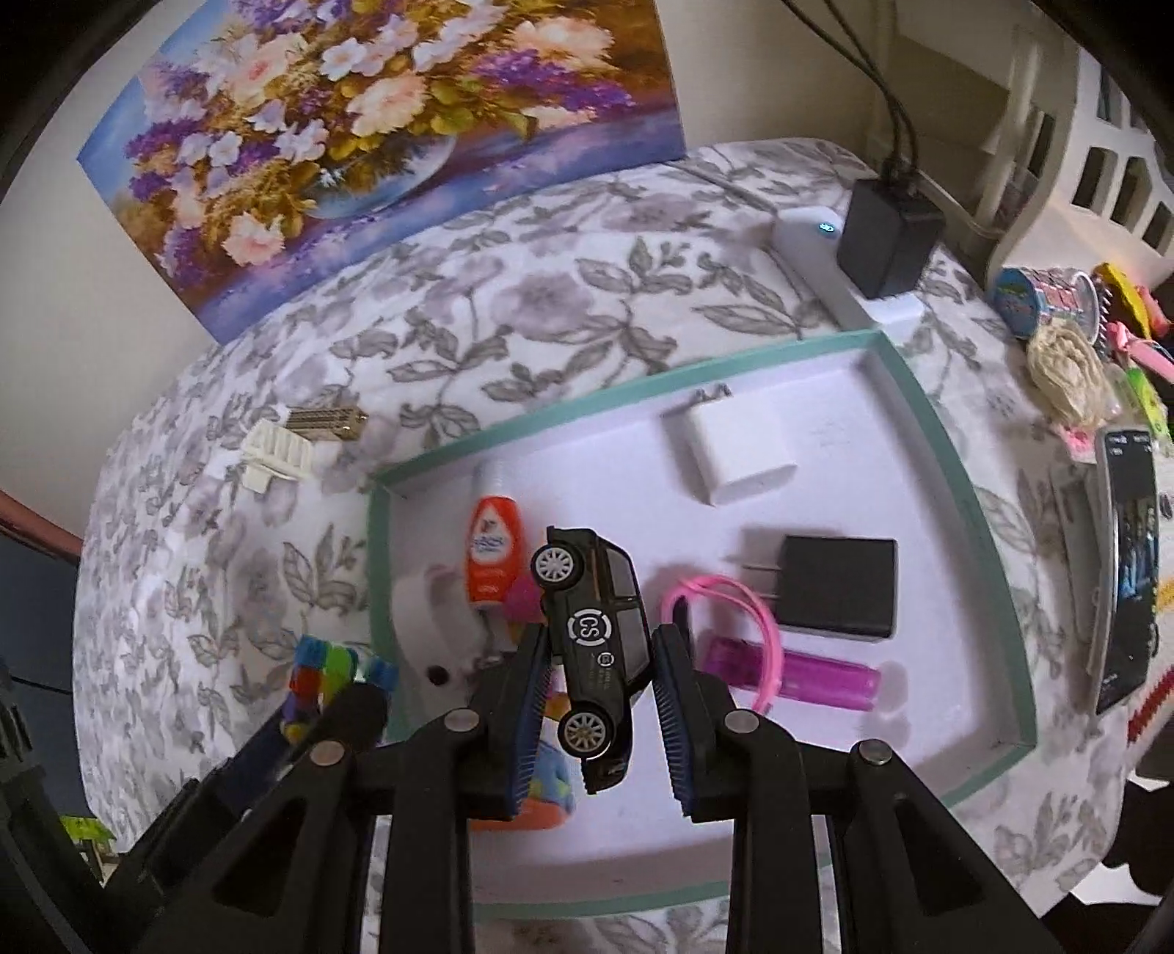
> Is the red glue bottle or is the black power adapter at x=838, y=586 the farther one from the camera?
the red glue bottle
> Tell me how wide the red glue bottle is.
~27 millimetres
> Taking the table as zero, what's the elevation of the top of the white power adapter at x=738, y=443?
~28 millimetres
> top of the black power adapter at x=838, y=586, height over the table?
~33 millimetres
